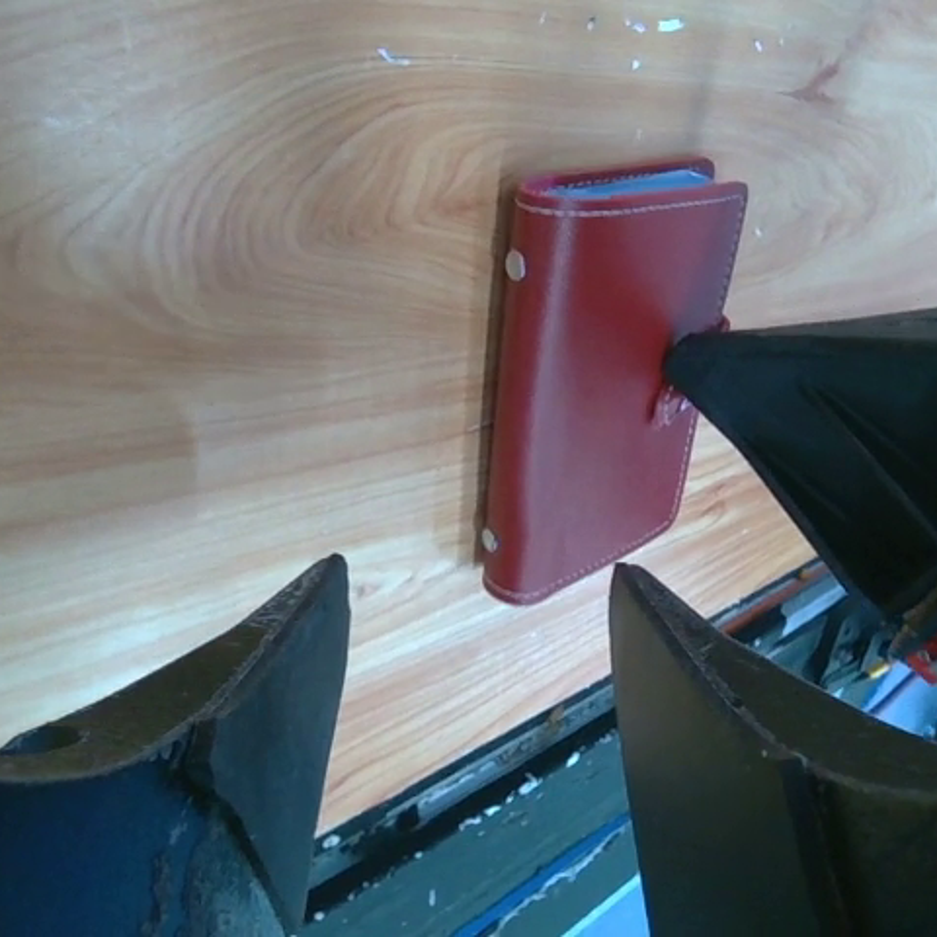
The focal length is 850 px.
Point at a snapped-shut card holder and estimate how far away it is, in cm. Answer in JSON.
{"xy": [623, 233], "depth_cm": 18.4}
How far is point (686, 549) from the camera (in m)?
0.311
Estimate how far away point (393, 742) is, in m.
0.241
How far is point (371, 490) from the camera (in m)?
0.194
